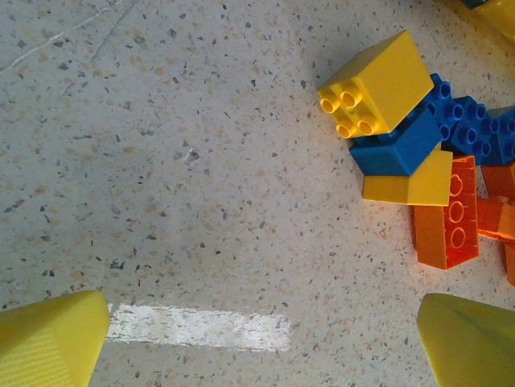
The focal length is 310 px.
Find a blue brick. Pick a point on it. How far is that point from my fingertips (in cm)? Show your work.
Where the fingertips would meet: at (261, 308), depth ≈ 9.3 cm
Blue brick: at (396, 153), depth ≈ 14.9 cm
Ahead = object depth - fingertip depth = 14.9 - 9.3 = 5.6 cm
Right of the fingertips ≈ 6.5 cm
Down from the fingertips ≈ -5.3 cm
Straight-line distance = sqrt(ahead^2 + right^2 + down^2) = sqrt(5.6^2 + 6.5^2 + (-5.3)^2) = 10.1 cm
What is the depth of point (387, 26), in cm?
18.0
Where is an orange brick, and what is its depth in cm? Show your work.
Position in the image: (446, 230)
Opposite edges: (414, 214), (476, 212)
Size in the image = sqrt((476 - 414)^2 + (214 - 212)^2) = 62 px
Physical size ≈ 3.6 cm
Depth = focal length * physical size / size in the image = 310 * 3.6 / 62 = 18.0 cm
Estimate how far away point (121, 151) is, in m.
0.128
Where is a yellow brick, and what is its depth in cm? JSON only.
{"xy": [383, 82], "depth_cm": 14.1}
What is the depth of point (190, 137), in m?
0.139
